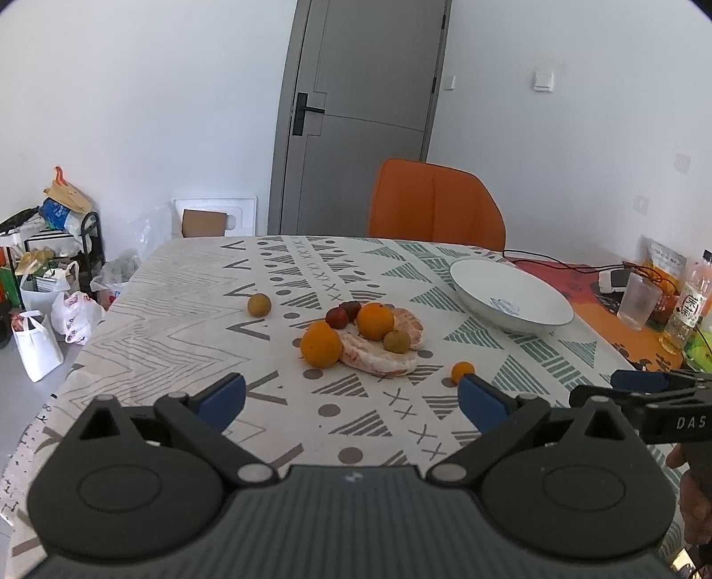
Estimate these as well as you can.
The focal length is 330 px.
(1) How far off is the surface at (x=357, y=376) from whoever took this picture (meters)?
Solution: Approx. 0.299 meters.
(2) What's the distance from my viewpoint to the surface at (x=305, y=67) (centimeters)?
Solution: Approx. 138.9 centimeters.
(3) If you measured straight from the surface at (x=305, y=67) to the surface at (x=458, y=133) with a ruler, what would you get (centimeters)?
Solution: Approx. 86.3 centimeters.
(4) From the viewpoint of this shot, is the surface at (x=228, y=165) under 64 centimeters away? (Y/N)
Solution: N.
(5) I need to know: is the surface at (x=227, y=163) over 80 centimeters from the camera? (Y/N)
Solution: Y.
